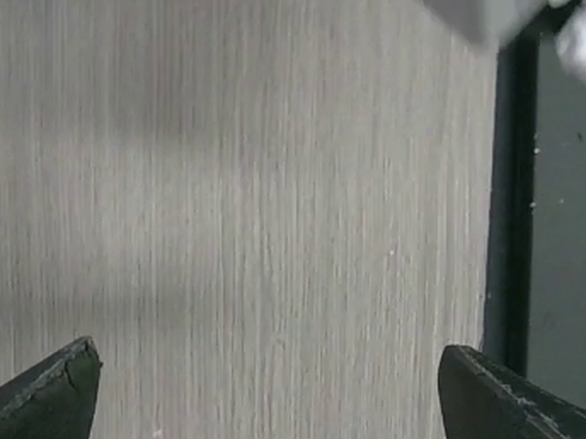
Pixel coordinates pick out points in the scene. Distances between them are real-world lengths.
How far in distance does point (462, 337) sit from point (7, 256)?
0.229 meters

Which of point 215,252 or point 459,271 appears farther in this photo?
point 459,271

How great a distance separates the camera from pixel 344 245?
0.331 metres

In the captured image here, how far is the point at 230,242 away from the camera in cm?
31.1

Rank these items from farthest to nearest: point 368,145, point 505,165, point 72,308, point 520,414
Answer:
point 505,165, point 368,145, point 72,308, point 520,414

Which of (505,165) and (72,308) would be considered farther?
(505,165)

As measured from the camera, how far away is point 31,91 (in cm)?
28.1

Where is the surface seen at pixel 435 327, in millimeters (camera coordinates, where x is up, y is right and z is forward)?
(-57, 75, 350)

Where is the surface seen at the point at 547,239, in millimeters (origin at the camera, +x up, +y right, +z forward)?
(-11, 142, 372)

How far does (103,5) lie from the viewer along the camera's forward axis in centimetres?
29.1

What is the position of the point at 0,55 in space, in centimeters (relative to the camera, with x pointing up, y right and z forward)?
(6.7, -11.9, 27.7)

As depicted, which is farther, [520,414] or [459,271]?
[459,271]

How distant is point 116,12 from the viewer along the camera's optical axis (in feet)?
0.960

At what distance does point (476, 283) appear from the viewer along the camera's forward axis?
1.174 ft

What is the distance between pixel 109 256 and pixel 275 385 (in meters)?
0.100

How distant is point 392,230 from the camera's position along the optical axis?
34.0 centimetres

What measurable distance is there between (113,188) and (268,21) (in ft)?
0.345

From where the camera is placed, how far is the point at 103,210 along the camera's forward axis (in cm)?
29.1

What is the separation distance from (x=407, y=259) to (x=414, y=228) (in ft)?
0.053

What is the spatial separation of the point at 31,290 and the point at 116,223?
1.79 inches

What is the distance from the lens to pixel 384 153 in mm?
338

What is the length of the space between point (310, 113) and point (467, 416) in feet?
0.721

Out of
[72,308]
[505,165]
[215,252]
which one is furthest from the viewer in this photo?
[505,165]
